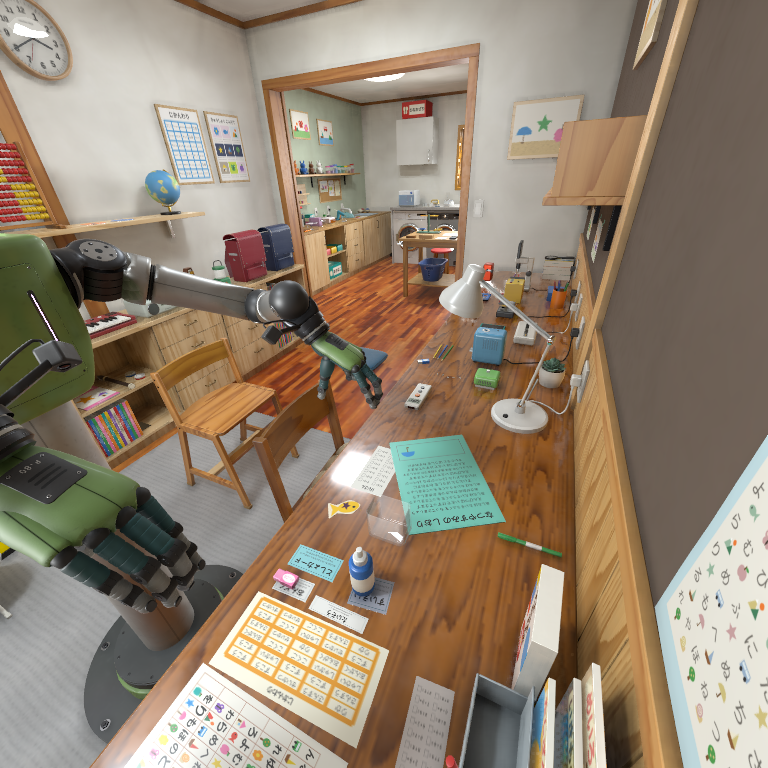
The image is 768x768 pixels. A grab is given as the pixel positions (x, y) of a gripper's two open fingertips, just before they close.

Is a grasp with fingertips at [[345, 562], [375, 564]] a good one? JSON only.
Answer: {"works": true}

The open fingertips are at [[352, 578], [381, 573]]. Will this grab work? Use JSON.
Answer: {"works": false, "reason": "misses"}

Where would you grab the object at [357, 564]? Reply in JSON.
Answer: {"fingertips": [[346, 565], [375, 559]]}

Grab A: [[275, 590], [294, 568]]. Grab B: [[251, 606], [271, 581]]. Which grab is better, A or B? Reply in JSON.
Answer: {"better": "A", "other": "misses"}

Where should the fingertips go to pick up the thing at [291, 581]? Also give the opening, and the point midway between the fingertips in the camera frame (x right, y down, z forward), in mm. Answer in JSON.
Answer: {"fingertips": [[279, 590], [293, 570]], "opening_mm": 44, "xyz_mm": [-191, 384, 691]}

